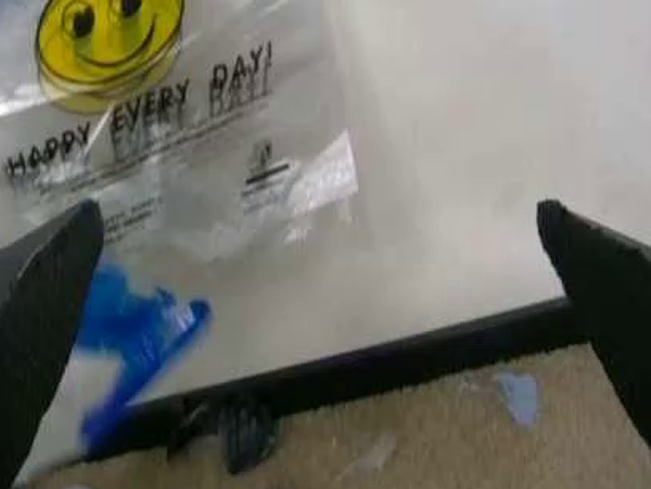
camera-to-point (34, 373) distance: 84 mm
point (392, 483) vs point (347, 150) nearer: point (347, 150)
distance camera to point (444, 453): 540 mm
point (11, 150) depth: 365 mm
proximity winner point (382, 217) vs point (529, 355): point (382, 217)
